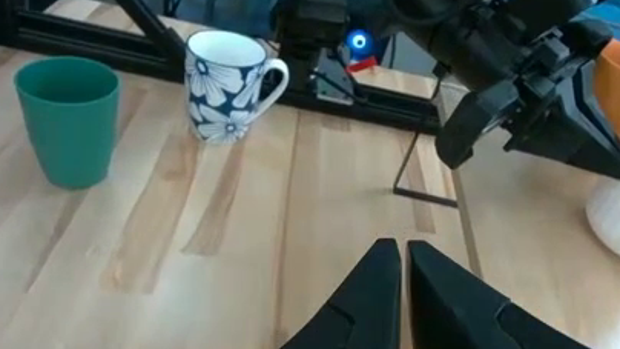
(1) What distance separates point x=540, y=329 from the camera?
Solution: It's 65mm away.
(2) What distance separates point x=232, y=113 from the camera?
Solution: It's 553mm away.
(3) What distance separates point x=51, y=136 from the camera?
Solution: It's 441mm away.
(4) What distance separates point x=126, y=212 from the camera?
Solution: It's 478mm away.
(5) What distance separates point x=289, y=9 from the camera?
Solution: It's 617mm away.
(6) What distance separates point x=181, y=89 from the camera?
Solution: It's 658mm away.
